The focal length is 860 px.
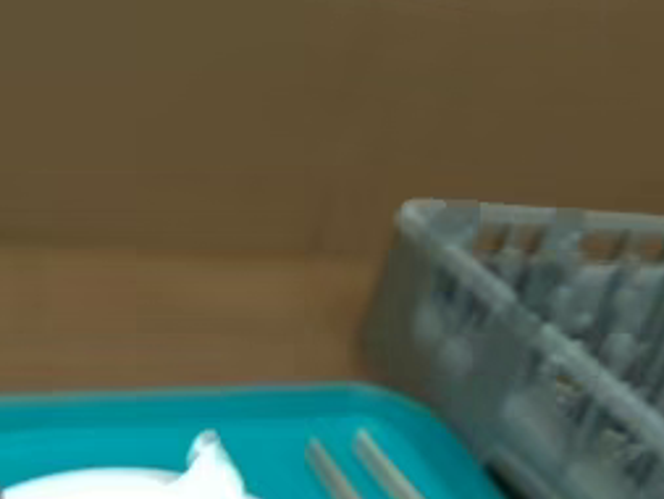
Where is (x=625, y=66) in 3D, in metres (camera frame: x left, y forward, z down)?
(-0.247, 0.737, -0.153)

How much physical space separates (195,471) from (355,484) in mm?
90

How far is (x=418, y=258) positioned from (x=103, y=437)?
21.9cm

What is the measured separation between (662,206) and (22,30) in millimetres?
592

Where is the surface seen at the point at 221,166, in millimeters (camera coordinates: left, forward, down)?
(83, 639, -61)

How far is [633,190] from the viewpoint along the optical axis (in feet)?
2.63

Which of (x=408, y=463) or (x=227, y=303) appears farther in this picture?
(x=227, y=303)

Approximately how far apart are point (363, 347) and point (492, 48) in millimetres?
267

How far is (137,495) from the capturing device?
0.38 m

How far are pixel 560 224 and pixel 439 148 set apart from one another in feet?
0.41

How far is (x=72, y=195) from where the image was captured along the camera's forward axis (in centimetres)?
60.5

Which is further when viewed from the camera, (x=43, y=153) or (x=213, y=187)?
(x=213, y=187)

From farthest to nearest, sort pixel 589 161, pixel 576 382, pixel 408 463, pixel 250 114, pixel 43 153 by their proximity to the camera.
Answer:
1. pixel 589 161
2. pixel 250 114
3. pixel 43 153
4. pixel 408 463
5. pixel 576 382

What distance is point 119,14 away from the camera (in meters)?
0.57

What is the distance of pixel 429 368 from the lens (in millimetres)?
507

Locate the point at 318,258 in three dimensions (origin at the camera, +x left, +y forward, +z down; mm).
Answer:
(12, 703, 9)

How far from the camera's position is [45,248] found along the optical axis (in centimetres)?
60.3

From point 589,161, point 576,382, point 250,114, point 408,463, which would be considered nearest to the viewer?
point 576,382

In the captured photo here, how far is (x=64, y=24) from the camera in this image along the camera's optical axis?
0.56m

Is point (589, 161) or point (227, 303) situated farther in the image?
point (589, 161)

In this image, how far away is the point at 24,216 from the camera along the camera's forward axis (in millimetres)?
600

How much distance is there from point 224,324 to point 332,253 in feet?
0.54

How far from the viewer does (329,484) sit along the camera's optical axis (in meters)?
0.43
